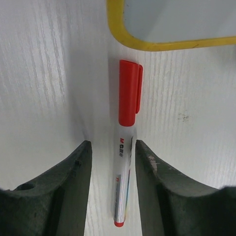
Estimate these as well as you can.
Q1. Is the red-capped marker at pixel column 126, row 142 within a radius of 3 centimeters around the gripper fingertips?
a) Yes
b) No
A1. a

